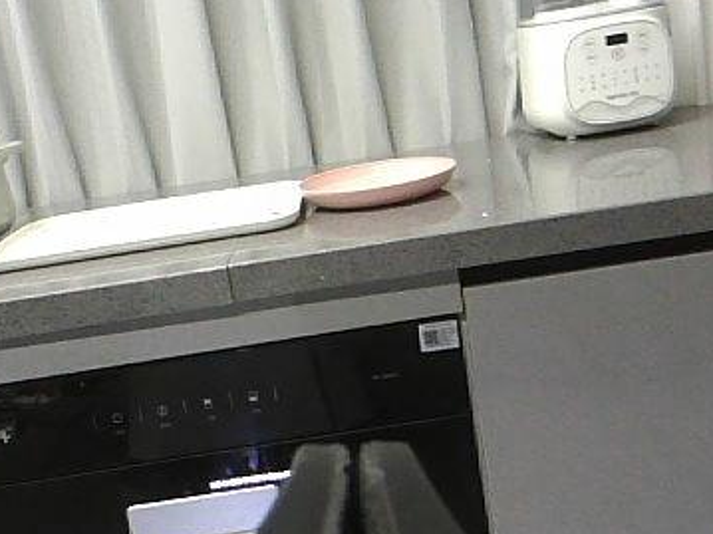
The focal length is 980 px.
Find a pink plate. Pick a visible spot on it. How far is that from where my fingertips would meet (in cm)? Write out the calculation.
Where the fingertips would meet: pixel (355, 516), depth ≈ 12.0 cm
Pink plate: pixel (406, 177), depth ≈ 123.0 cm
Ahead = object depth - fingertip depth = 123.0 - 12.0 = 111.0 cm
Right of the fingertips ≈ 6.5 cm
Down from the fingertips ≈ -14.8 cm
Total distance = √(ahead² + right² + down²) = √(111.0² + 6.5² + (-14.8)²) = 112.2 cm
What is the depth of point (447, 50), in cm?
155.3
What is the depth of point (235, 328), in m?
1.004
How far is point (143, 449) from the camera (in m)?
1.039
